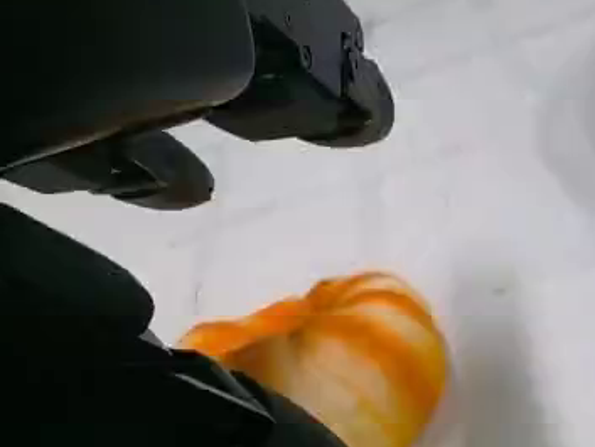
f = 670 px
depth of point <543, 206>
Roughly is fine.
28 cm
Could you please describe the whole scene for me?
Black gripper parts reach in from the left over a pale, whitish surface. A rounded orange and cream object sits near the bottom, partly hidden behind the gripper. The view is somewhat blurry, with a soft shadow on the surface at the lower right.
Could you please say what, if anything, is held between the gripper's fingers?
Nothing that can be seen
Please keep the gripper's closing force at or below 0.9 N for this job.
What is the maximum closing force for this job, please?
0.9 N
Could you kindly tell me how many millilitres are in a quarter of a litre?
250 millilitres
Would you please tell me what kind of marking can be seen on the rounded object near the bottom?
It has curved orange bands over a paler cream-yellow colour.
